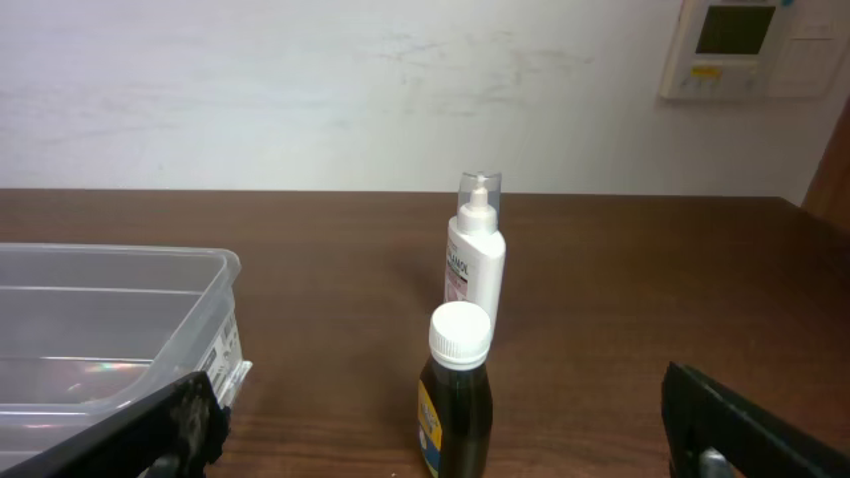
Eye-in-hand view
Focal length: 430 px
Prompt: If the container at (116, 312) were knocked straight sideways toward the closer of the photo's left and right edges, which edge would it head for, right or left?
Response: left

Prompt: If the photo were rotated a quarter turn counterclockwise, would the container at (116, 312) end up nearer the top or bottom?
Response: bottom

